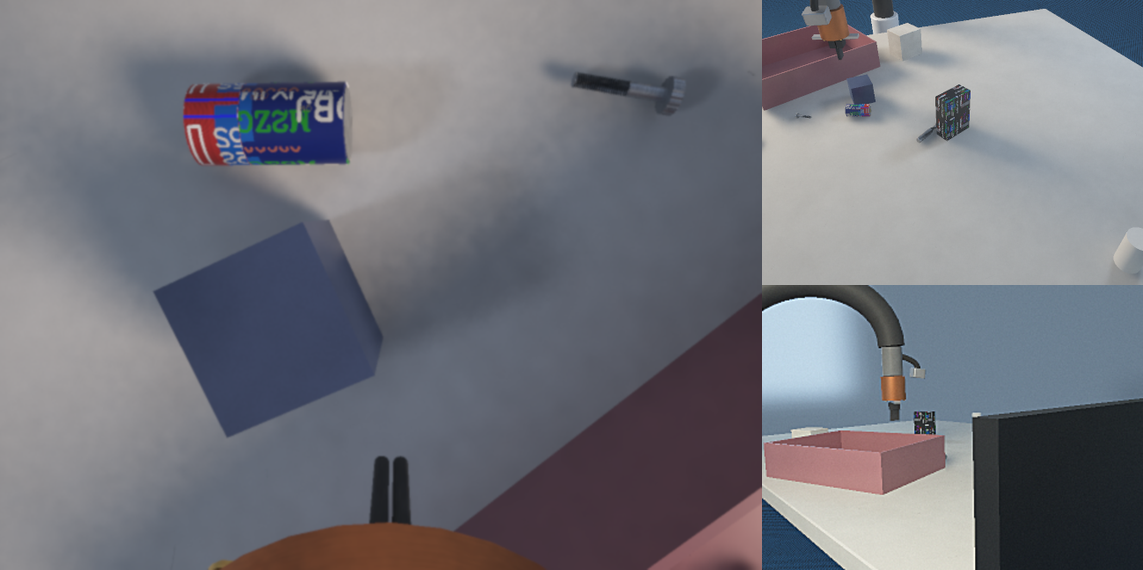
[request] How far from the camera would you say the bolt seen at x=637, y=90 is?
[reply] 17.2 centimetres.
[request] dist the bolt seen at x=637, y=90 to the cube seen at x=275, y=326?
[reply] 13.7 centimetres.
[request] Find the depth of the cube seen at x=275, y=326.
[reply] 14.9 centimetres.
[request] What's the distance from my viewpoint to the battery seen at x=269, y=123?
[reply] 16.3 centimetres.
